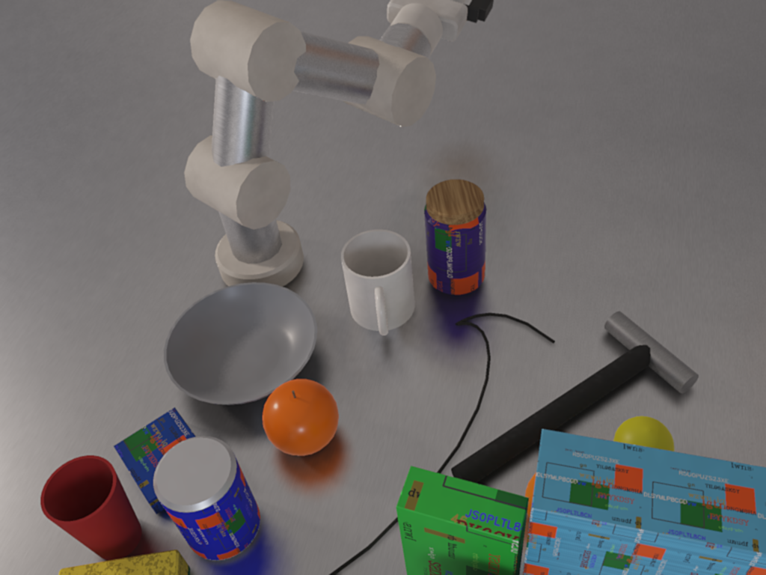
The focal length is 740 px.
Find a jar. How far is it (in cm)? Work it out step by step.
Location: (455, 236)
Opposite edges: (455, 179), (455, 294)
Apparent size = 294 - 179 = 115 px
Real size ~ 14.1 cm
Depth = focal length * real size / apparent size = 740 * 14.1 / 115 = 90.7 cm
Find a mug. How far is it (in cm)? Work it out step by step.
Location: (379, 290)
Opposite edges: (346, 285), (412, 279)
Apparent size = sqrt((412 - 346)**2 + (285 - 279)**2) = 66 px
Real size ~ 7.5 cm
Depth = focal length * real size / apparent size = 740 * 7.5 / 66 = 84.1 cm
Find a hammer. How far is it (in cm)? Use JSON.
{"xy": [582, 397], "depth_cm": 76.9}
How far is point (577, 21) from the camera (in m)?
1.330
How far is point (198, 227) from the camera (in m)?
1.039
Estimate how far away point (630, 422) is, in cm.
71.4
